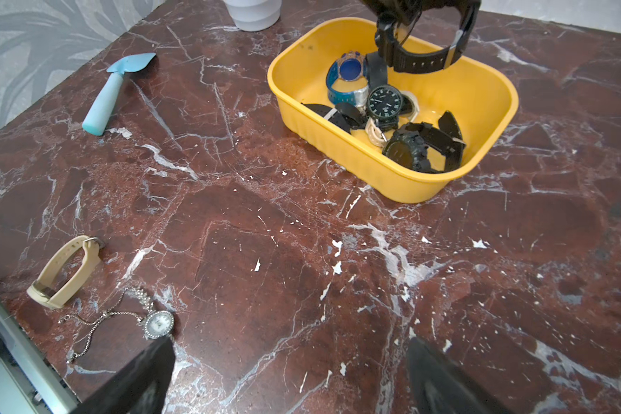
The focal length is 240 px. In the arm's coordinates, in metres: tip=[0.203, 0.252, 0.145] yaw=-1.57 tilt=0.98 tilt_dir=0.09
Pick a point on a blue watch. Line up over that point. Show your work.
Blue watch: pixel (348, 67)
Where the gripper would land: (308, 351)
Error right in the picture ≈ 0.068 m
Error up in the picture ≈ 0.330 m
Picture right, in the arm's axes = (cos(yaw), sin(yaw)) = (cos(-1.57), sin(-1.57)) = (0.001, -1.000)
Picture up, in the arm's axes = (-sin(yaw), cos(yaw)) = (1.000, 0.001)
Move = error right × picture right + error up × picture up = 0.068 × (0.001, -1.000) + 0.330 × (1.000, 0.001) = (0.330, -0.068) m
New position = tip + move = (0.203, 0.252) + (0.330, -0.068) = (0.533, 0.184) m
Length of the move = √(0.330² + (-0.068)²) = 0.337 m
Already lined up (within 0.02 m)? 0.337 ≥ 0.02, so no
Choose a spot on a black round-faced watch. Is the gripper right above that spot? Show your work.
Black round-faced watch: pixel (383, 103)
Where the gripper would land: (308, 351)
Error right in the picture ≈ 0.097 m
Error up in the picture ≈ 0.236 m
Picture right, in the arm's axes = (cos(yaw), sin(yaw)) = (cos(-1.57), sin(-1.57)) = (0.001, -1.000)
Picture up, in the arm's axes = (-sin(yaw), cos(yaw)) = (1.000, 0.001)
Move = error right × picture right + error up × picture up = 0.097 × (0.001, -1.000) + 0.236 × (1.000, 0.001) = (0.236, -0.097) m
New position = tip + move = (0.203, 0.252) + (0.236, -0.097) = (0.439, 0.155) m
Length of the move = √(0.236² + (-0.097)²) = 0.255 m
Lined up (within 0.02 m)? 0.255 ≥ 0.02, so no
